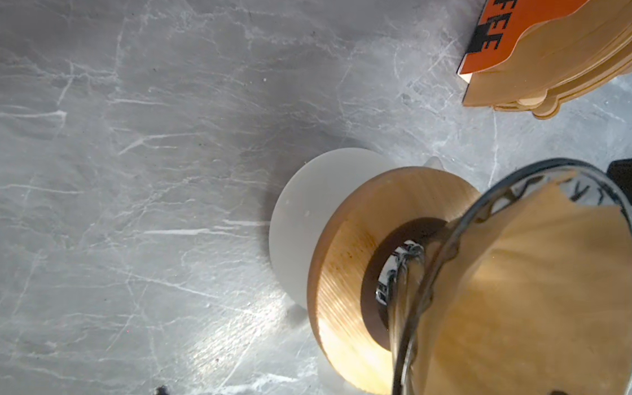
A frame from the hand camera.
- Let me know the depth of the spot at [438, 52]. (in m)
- Relative to the camera, the spot at [438, 52] sits at a depth of 0.261 m.
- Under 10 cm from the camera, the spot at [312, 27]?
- no
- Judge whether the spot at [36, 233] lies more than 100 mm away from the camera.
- yes
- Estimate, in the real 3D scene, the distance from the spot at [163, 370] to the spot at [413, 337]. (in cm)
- The real-world distance between the spot at [163, 370] and the spot at [413, 337] is approximately 19.8 cm.
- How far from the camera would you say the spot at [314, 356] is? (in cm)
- The spot at [314, 356] sits 27.0 cm from the camera.
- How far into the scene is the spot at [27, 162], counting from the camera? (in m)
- The camera sees the spot at [27, 162] at a depth of 0.199 m.
